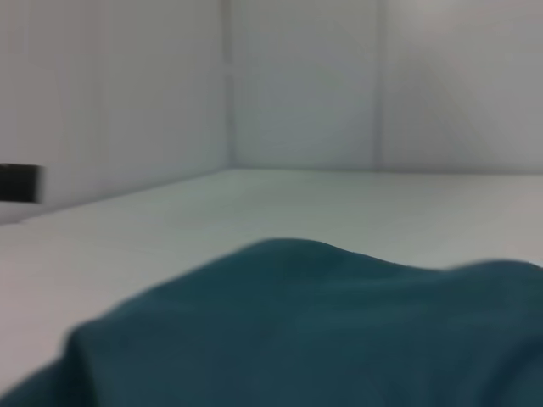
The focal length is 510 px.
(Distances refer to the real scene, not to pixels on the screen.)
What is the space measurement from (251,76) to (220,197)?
16.72 inches

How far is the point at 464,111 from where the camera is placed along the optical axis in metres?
0.99

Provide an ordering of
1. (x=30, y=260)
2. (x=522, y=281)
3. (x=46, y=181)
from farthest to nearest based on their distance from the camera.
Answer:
(x=46, y=181), (x=30, y=260), (x=522, y=281)

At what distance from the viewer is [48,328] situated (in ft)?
1.31

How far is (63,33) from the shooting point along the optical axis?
0.87 meters

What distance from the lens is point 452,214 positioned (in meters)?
0.70

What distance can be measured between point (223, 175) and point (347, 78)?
0.36 metres

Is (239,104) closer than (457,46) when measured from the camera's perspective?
No

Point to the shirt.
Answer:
[322, 331]

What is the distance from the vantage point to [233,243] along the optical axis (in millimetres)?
620

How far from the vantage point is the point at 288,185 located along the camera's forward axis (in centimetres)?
103.9

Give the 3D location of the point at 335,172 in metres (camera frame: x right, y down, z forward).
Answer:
(0.133, -0.074, 1.154)

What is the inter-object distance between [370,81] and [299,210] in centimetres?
42.8

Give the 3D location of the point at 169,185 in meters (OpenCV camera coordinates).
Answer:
(-0.232, -0.044, 1.115)

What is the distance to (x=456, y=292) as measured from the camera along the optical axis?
0.30 metres

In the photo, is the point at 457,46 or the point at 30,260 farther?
the point at 457,46

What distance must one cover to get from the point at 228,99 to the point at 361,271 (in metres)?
0.96

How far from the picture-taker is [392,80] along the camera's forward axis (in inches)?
41.60
